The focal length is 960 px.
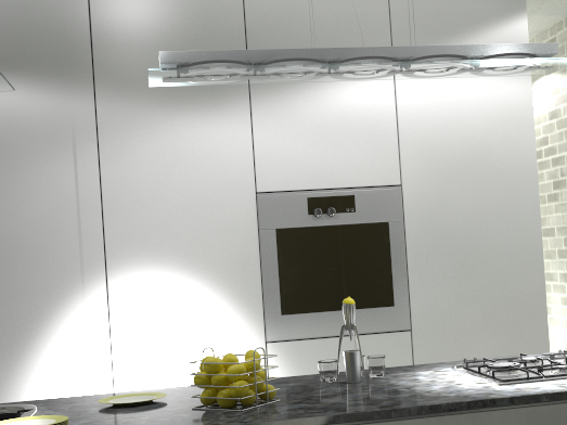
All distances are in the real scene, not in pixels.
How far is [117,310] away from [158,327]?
20 centimetres

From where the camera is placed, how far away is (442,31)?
4671 mm

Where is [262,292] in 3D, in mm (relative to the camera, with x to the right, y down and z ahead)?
(-95, 373, 4504)

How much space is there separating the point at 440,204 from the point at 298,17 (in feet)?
3.67

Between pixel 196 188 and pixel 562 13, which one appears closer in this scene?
pixel 196 188

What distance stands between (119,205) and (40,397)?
36.2 inches

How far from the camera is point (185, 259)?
446 cm

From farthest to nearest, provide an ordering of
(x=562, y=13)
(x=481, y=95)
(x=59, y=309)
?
(x=562, y=13) → (x=481, y=95) → (x=59, y=309)

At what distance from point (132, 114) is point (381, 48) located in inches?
60.2

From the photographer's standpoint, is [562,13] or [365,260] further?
[562,13]

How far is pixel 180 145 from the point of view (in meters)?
4.48

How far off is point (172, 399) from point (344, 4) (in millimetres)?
2275

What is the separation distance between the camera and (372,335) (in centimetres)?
455

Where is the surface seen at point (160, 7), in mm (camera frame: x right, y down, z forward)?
(-558, -942, 4506)

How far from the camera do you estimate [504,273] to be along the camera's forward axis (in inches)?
183

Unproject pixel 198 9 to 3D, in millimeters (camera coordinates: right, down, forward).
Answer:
(-388, -940, 4528)

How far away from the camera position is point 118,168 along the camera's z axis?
4442 mm

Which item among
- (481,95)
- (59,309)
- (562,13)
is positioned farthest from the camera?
(562,13)

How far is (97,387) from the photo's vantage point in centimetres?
438

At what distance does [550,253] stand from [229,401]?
5019 millimetres

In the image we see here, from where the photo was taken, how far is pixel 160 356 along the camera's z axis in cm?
442

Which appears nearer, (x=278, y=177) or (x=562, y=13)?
(x=278, y=177)

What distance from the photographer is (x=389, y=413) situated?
2.61 meters
